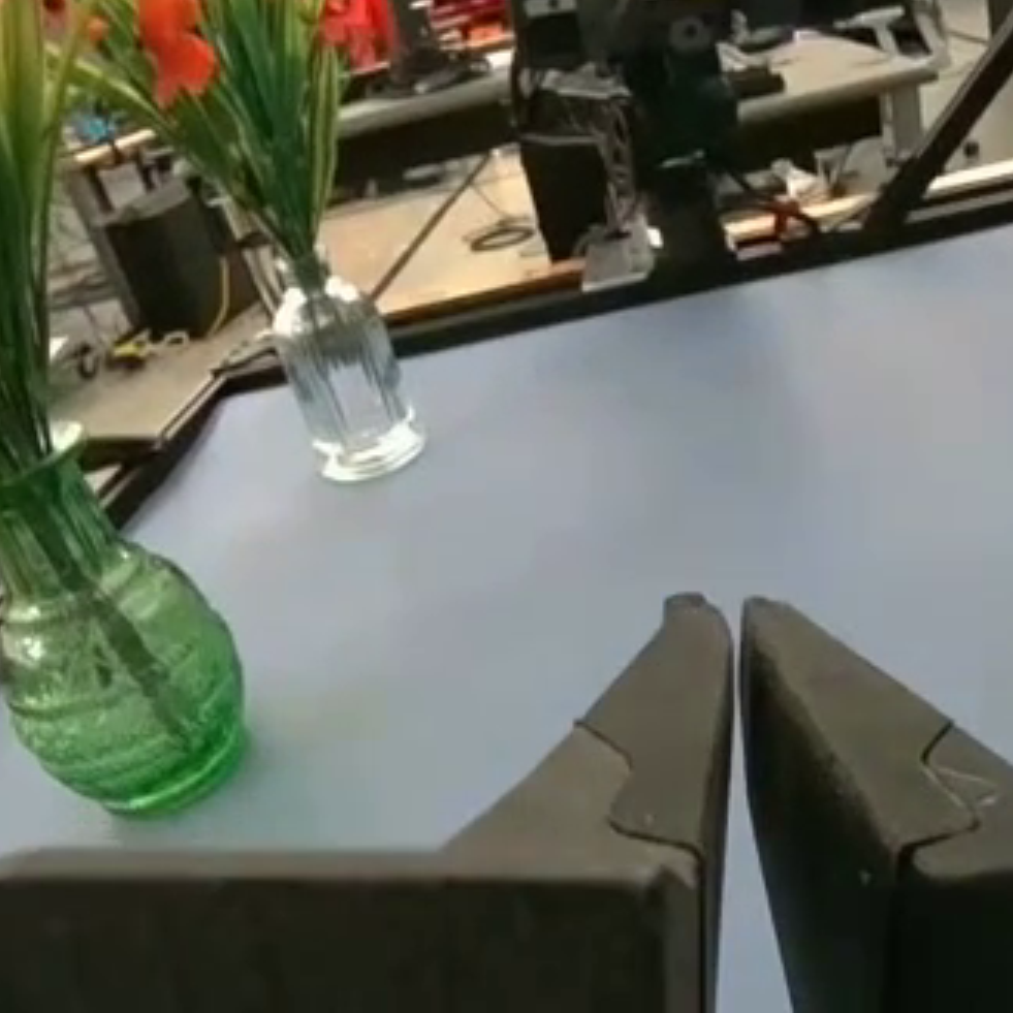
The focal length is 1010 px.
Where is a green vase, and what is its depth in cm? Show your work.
Location: (116, 645)
Opposite edges: (42, 466), (170, 809)
Size in the image = √((170 - 42)² + (809 - 466)²) = 366 px
Physical size ≈ 12.6 cm
Distance from the camera = focal length · physical size / size in the image = 1010 · 12.6 / 366 = 34.8 cm
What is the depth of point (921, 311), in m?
0.59
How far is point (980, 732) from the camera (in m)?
0.30
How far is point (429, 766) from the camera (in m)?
0.34
